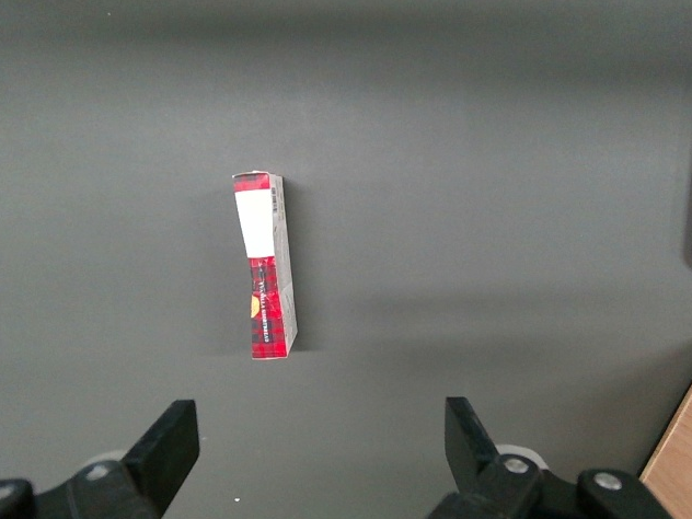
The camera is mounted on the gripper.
* **estimated depth of the point at <198, 94>:** 513 mm
* **measured depth of the point at <565, 265>:** 544 mm
* **the point at <466, 70> z distance from camera:** 506 mm
* **the point at <338, 376> z distance from camera:** 573 mm
* **measured depth of the point at <339, 446>:** 592 mm
* **depth reading for the point at <562, 134>:** 517 mm
* **measured depth of the point at <272, 70>:** 509 mm
* **est. distance the point at <338, 376> to the point at <339, 446>:** 106 mm
